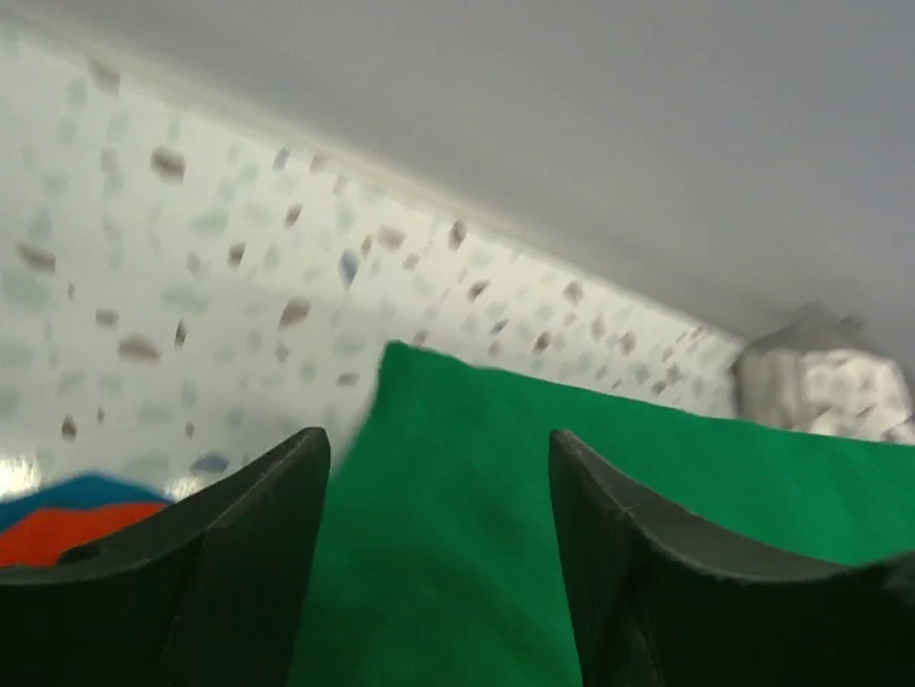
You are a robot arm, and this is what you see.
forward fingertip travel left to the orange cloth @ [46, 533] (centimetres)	3
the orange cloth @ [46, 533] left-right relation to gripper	left
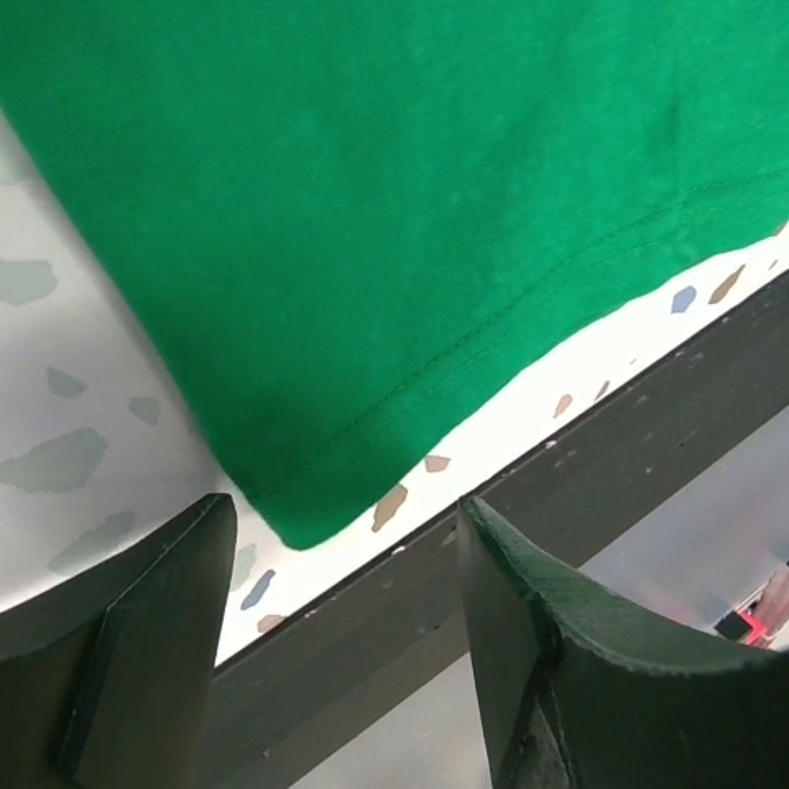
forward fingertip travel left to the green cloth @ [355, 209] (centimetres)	3
